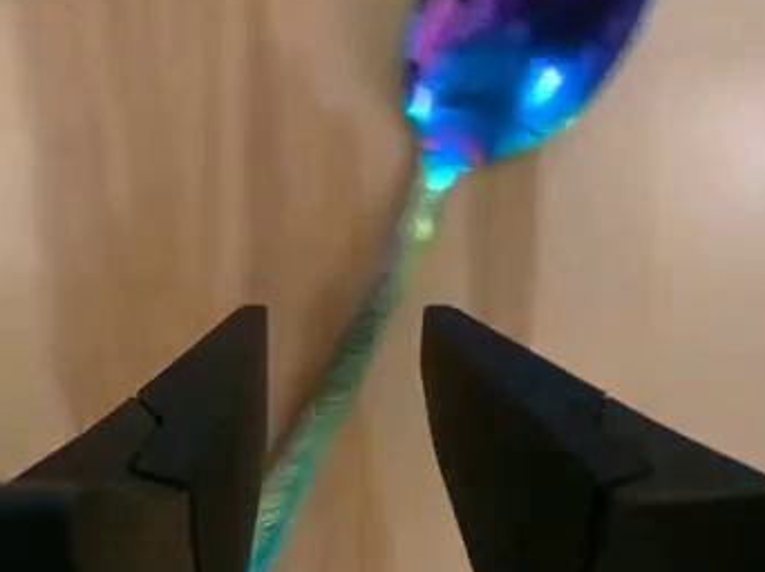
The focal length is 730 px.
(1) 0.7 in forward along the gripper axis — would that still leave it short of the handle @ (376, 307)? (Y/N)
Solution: Y
